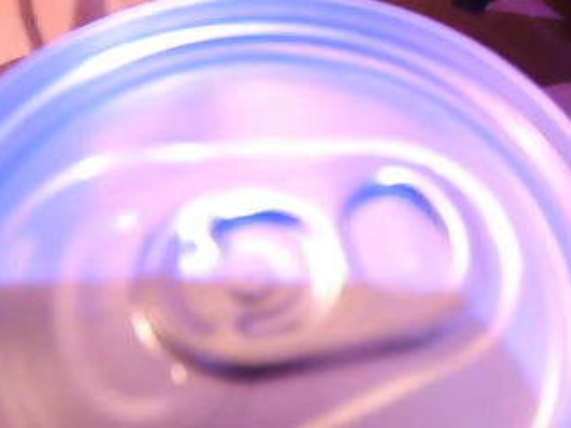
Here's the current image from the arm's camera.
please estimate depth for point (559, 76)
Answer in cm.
The depth is 21.1 centimeters.

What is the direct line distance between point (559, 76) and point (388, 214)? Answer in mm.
roughly 140 millimeters

